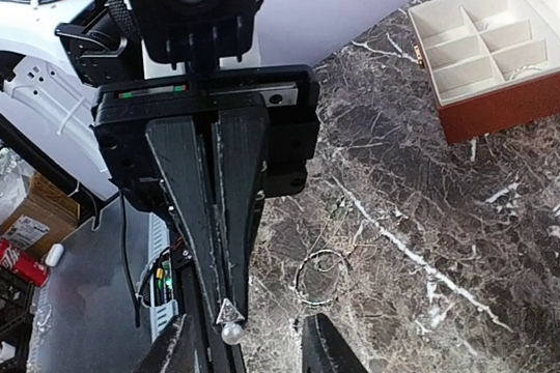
**Question:** From the jaws, how far left or right is the pearl stud near x=233, y=332 (cm)? Reply in plain English.
**Answer:** Best guess: 0.5 centimeters to the left.

**Question:** How far off is the pearl stud near x=233, y=332 from whoever took this picture (cm)? Reply in plain English.
**Answer:** Close to 10.3 centimeters.

